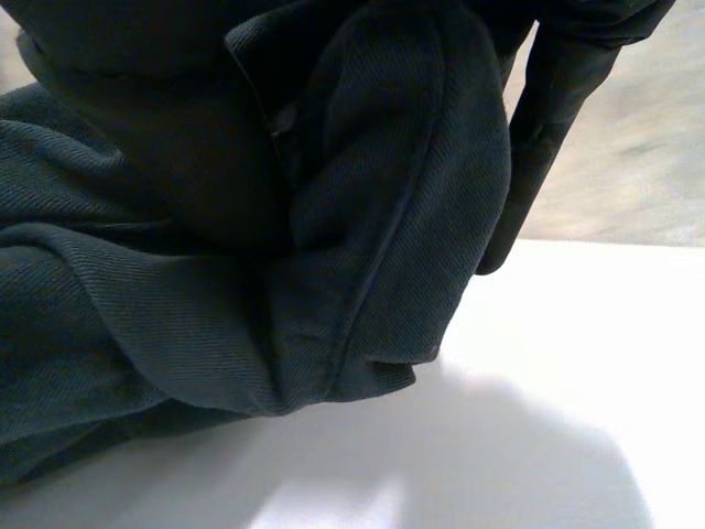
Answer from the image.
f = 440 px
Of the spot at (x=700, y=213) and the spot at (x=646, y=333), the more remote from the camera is the spot at (x=700, y=213).
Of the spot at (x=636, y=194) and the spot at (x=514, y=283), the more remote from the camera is the spot at (x=636, y=194).
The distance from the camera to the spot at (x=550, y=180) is 505 mm.
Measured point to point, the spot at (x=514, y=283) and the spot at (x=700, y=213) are 283 mm apart.
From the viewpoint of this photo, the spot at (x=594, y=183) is 491 mm away.
